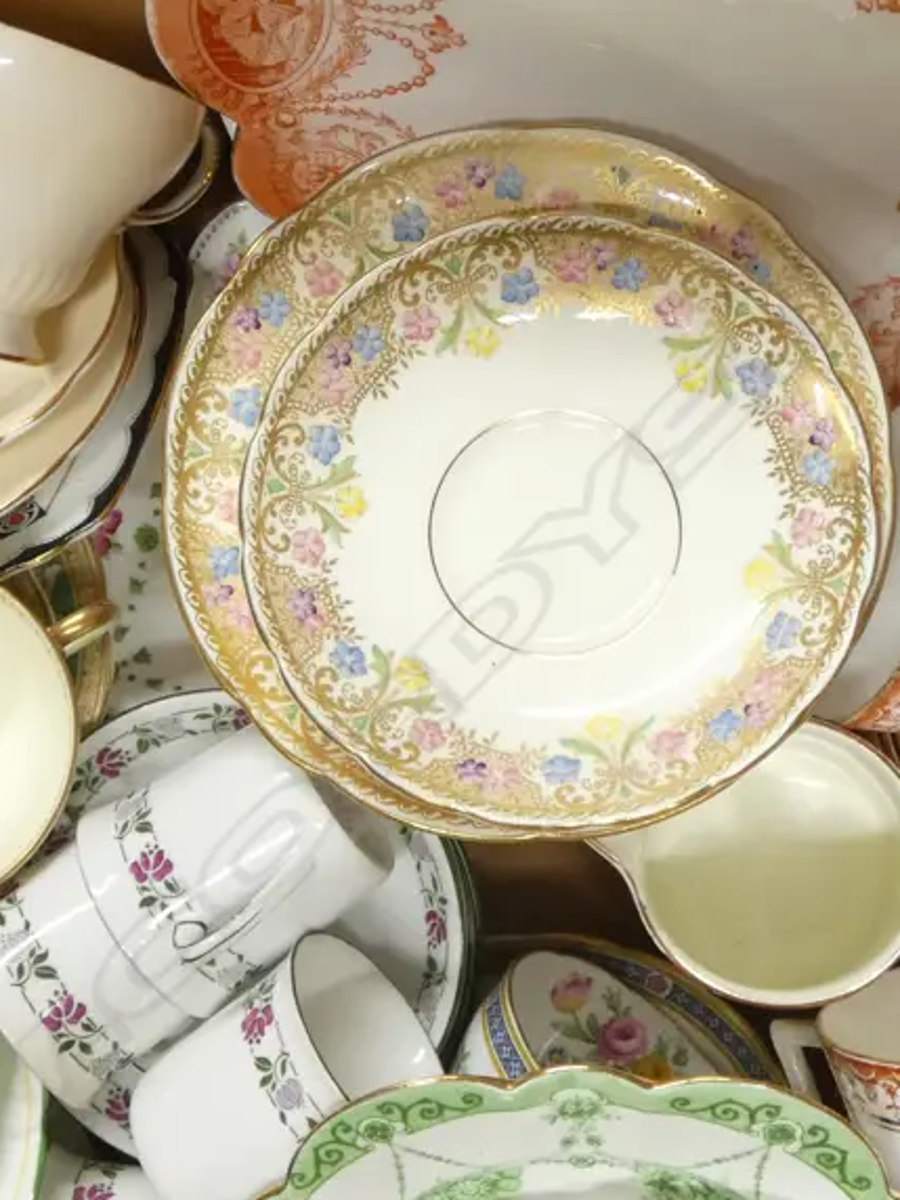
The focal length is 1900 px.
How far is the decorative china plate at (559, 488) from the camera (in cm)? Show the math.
Edge pixels: (240, 524), (877, 524)
Real span ≈ 14.6 cm
Apparent span = 877 − 240 = 637 px
Depth = focal length × real span ÷ apparent span = 1900 × 14.6 ÷ 637 = 43.5 cm
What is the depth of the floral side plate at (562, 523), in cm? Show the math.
Edge pixels: (241, 523), (878, 523)
Real span ≈ 14.7 cm
Apparent span = 878 − 241 = 637 px
Depth = focal length × real span ÷ apparent span = 1900 × 14.7 ÷ 637 = 43.8 cm
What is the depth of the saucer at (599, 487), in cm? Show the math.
Edge pixels: (240, 525), (877, 525)
Real span ≈ 14.7 cm
Apparent span = 877 − 240 = 637 px
Depth = focal length × real span ÷ apparent span = 1900 × 14.7 ÷ 637 = 43.8 cm
